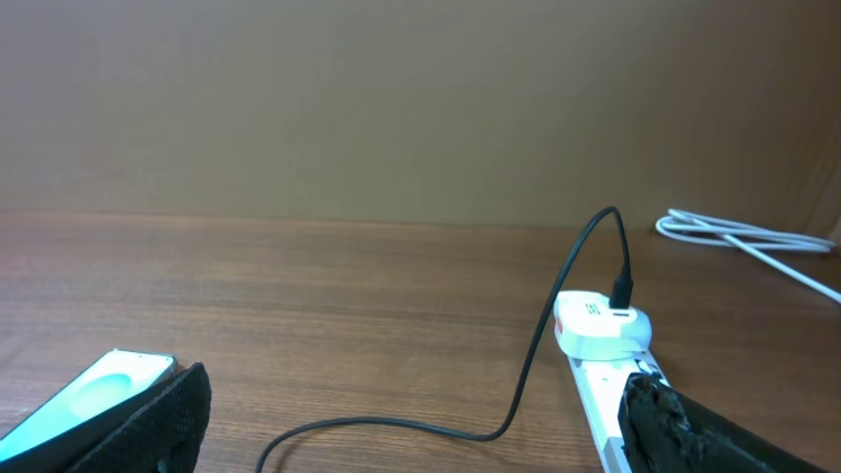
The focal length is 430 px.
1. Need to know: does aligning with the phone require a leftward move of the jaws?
yes
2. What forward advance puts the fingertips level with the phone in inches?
7.6
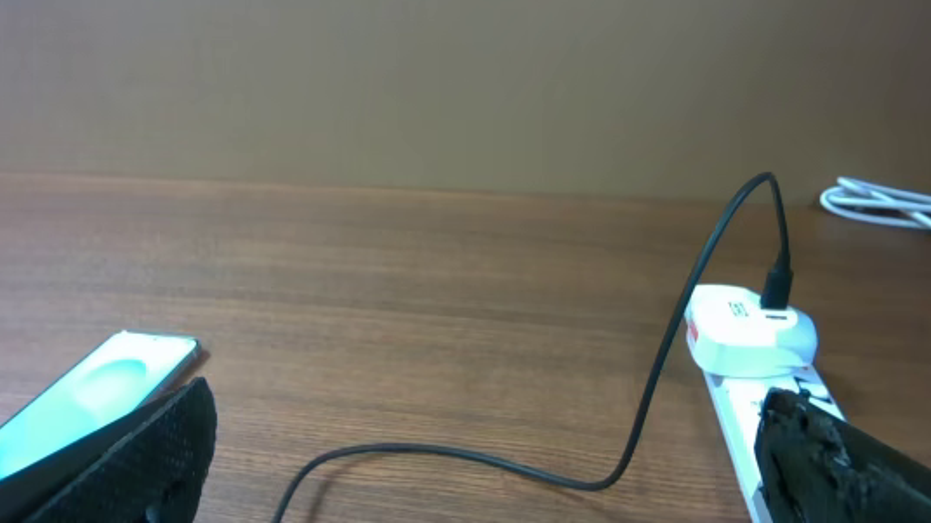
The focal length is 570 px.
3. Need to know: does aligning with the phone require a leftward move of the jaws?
yes
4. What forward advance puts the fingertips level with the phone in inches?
8.7
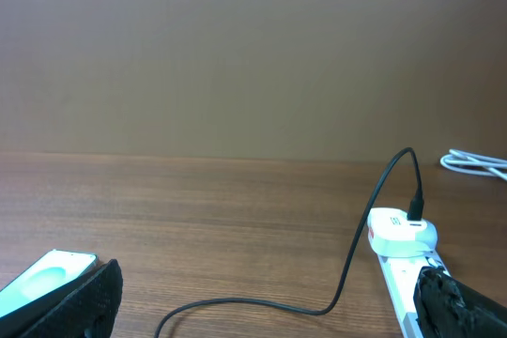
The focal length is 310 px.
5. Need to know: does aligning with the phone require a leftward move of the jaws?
yes
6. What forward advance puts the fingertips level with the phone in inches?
7.5
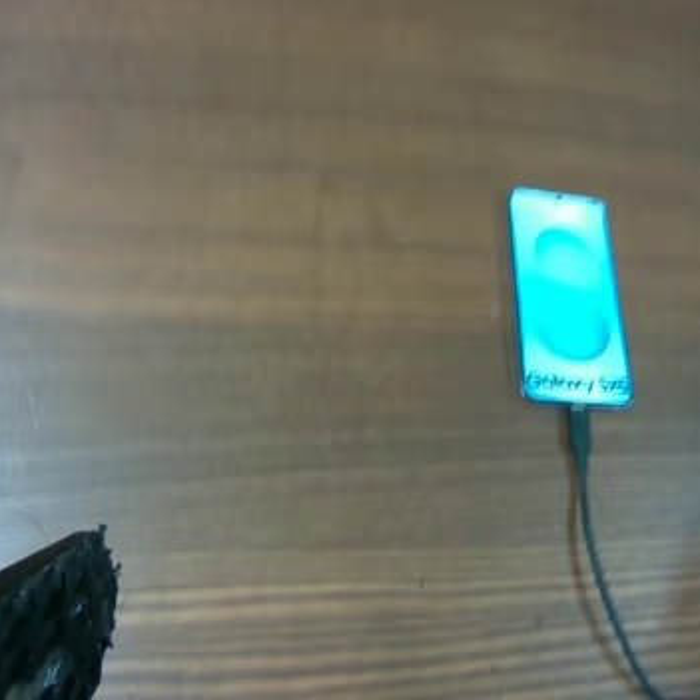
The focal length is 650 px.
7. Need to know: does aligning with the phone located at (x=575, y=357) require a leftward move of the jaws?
no
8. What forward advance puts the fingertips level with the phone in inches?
10.7
